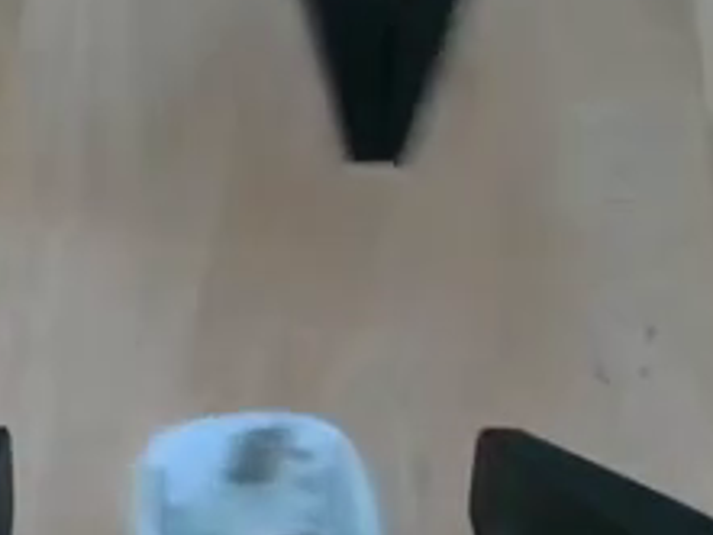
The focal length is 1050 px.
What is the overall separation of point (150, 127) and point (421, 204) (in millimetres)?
52

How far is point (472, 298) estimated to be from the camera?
7.38 inches

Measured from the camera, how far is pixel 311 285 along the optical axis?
0.182m

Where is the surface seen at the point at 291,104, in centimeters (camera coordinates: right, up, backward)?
(-1.3, 3.1, -20.2)

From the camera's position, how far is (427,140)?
204 mm

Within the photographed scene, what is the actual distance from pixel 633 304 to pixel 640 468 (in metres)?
0.030

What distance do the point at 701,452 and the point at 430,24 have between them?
8.4cm

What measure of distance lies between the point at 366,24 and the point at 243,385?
0.061 metres

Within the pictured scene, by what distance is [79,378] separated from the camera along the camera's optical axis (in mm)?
164

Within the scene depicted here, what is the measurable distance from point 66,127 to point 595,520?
13.3 centimetres

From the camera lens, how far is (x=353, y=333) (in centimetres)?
17.9

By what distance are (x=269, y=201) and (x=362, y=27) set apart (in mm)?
52

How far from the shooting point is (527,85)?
0.708ft

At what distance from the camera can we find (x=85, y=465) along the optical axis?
157 mm

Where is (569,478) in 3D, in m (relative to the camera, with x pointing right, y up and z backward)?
(0.018, -0.019, -0.097)

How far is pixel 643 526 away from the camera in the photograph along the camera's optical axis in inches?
3.42

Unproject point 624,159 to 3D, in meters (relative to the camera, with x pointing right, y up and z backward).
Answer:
(0.049, 0.020, -0.210)

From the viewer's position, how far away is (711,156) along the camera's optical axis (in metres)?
0.215

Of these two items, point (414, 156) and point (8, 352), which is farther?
point (414, 156)

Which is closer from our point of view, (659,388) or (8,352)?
(8,352)
